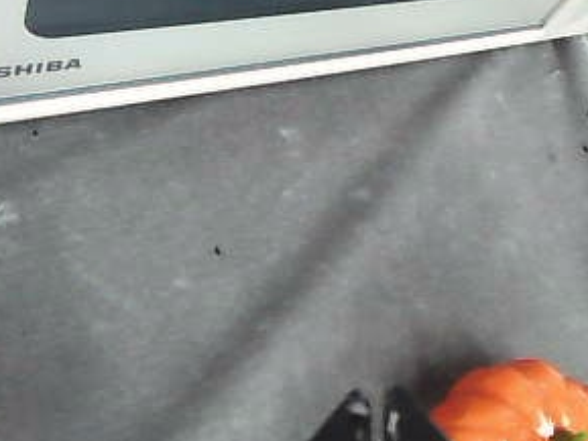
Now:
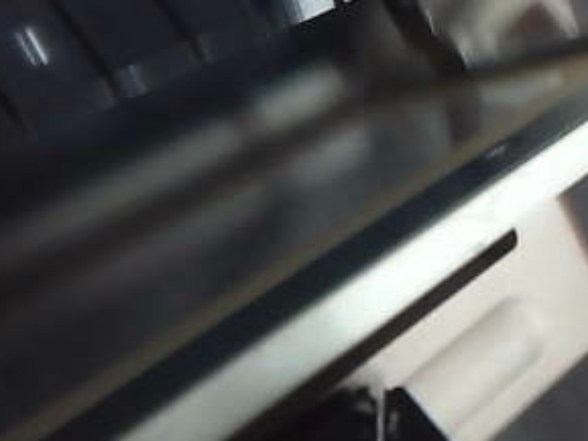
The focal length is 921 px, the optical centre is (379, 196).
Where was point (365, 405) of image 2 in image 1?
on the gripper
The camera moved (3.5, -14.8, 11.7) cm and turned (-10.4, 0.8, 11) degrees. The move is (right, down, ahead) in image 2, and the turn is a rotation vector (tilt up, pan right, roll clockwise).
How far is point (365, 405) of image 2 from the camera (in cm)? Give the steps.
In image 1: it moves with the camera, so can't triangulate
Estimated depth ~ 11.1 cm
